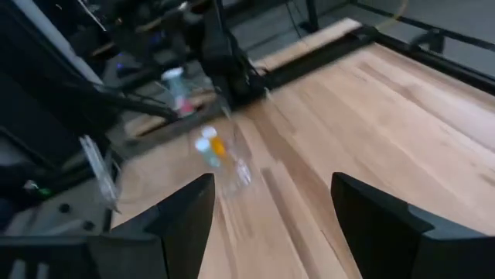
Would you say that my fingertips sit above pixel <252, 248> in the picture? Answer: Yes
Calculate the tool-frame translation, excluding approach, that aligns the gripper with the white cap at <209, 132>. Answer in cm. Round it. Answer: Left by 10 centimetres, down by 11 centimetres
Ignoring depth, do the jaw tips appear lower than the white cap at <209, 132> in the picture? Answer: Yes
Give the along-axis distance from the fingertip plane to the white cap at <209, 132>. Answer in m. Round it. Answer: 0.38 metres
